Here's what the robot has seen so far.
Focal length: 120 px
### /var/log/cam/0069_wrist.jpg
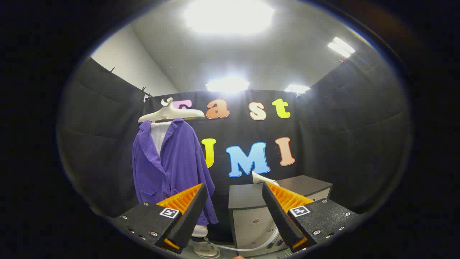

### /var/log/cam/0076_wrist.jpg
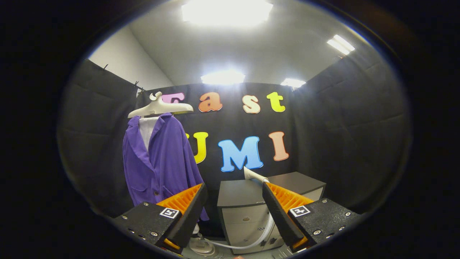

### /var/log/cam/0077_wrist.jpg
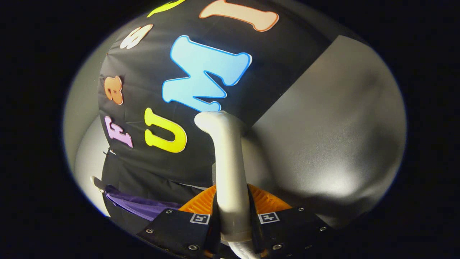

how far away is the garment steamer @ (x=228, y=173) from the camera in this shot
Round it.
5 inches

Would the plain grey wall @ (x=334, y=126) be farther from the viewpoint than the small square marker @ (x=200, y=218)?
yes

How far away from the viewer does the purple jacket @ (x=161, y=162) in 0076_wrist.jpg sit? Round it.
16 inches

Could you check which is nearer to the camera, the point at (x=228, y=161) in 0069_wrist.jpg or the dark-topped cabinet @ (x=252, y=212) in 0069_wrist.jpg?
the dark-topped cabinet @ (x=252, y=212) in 0069_wrist.jpg

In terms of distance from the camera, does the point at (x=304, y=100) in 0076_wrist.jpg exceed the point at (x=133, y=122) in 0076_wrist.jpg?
yes

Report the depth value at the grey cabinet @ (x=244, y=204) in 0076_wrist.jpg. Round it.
15 inches

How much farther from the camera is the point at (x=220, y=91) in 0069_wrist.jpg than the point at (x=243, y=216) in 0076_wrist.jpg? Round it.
33 inches

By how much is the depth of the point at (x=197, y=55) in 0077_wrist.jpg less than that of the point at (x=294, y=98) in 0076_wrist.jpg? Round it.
34 inches

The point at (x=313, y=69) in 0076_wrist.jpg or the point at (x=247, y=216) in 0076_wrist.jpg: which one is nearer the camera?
the point at (x=247, y=216) in 0076_wrist.jpg

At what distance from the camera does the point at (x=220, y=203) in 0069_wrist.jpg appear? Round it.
33 inches

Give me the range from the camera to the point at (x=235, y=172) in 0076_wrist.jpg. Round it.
37 inches

